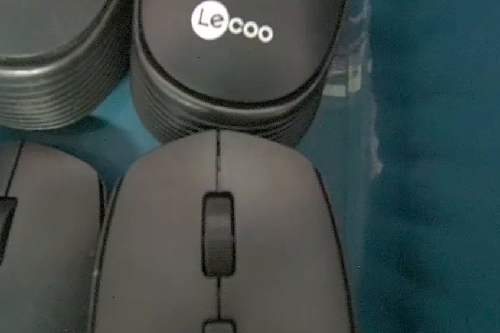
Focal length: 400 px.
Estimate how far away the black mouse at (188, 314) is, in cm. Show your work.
Physical size ≈ 5.5 cm
Endpoints: (92, 314), (352, 314)
Apparent size = 352 − 92 = 260 px
Distance from the camera = focal length × physical size / apparent size = 400 × 5.5 / 260 = 8.5 cm
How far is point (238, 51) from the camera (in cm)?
10.8
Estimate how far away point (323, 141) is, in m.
0.135
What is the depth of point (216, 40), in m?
0.108
